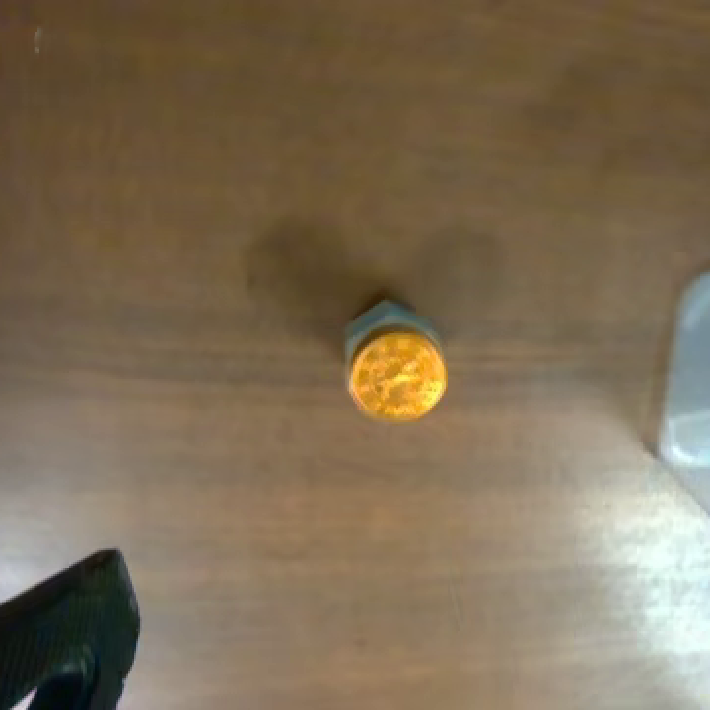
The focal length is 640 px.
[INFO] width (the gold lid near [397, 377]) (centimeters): 3.9
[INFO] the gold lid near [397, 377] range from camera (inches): 10.3
